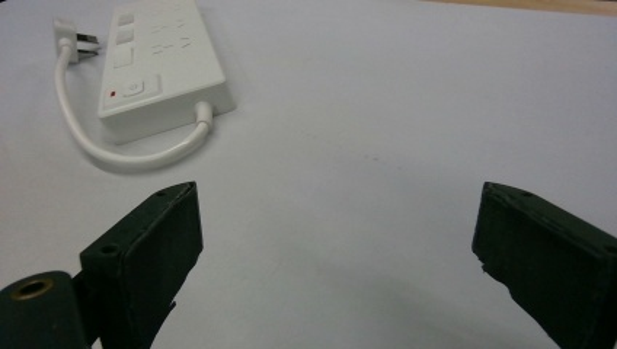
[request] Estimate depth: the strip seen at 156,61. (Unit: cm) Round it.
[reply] Approximately 24 cm.
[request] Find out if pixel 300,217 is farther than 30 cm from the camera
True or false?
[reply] False.
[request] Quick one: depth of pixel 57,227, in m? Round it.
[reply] Approximately 0.17 m.
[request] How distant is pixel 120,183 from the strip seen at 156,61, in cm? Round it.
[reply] Approximately 10 cm.
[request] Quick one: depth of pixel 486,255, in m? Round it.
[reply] Approximately 0.09 m.
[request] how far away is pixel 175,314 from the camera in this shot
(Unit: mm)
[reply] Approximately 135 mm.
